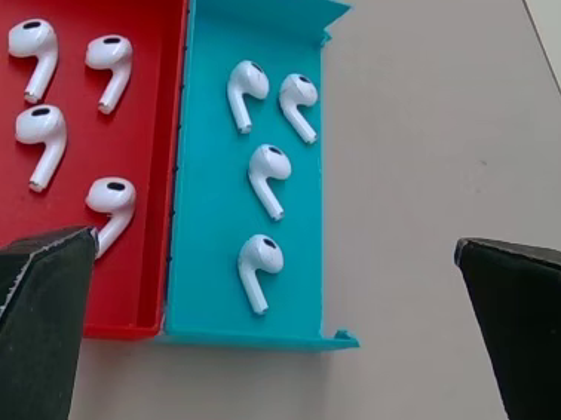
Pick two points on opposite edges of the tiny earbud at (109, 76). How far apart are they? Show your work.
Actual size ≈ 3.1 cm
Edges: (109, 34), (109, 113)
Apparent size = 113 - 34 = 79 px
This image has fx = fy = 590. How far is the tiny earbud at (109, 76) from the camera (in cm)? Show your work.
Distance = focal length · actual size / apparent size = 590 · 3.1 / 79 = 23.2 cm
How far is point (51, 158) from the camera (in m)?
0.205
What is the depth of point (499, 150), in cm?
29.9
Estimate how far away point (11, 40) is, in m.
0.210
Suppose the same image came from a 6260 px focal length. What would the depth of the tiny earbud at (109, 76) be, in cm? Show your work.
Distance = focal length · actual size / apparent size = 6260 · 3.1 / 79 = 245.6 cm
